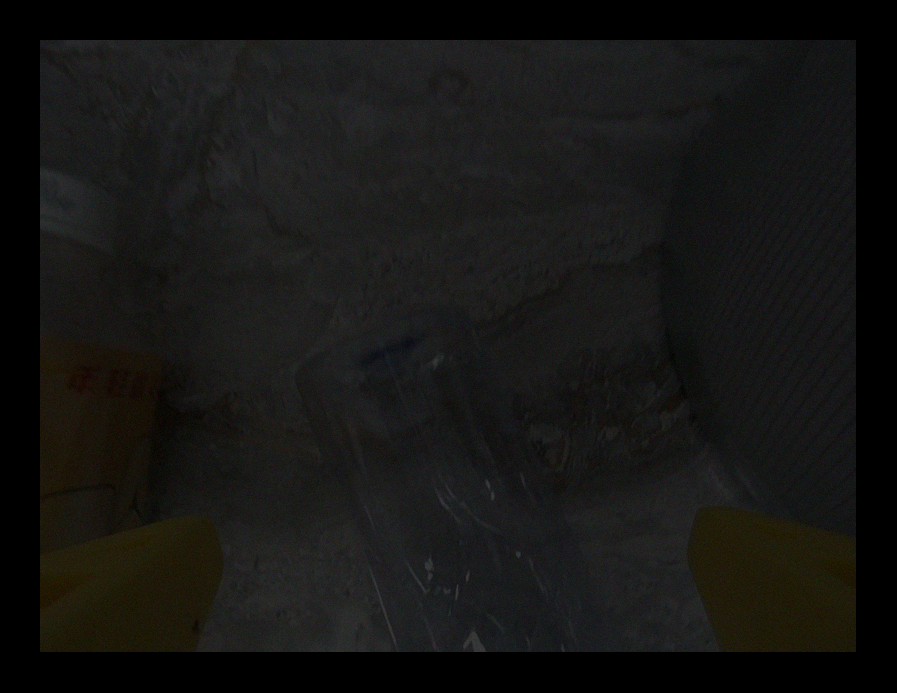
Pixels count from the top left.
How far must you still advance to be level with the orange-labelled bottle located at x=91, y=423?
~29 millimetres
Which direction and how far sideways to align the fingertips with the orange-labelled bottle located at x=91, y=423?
left 86 millimetres
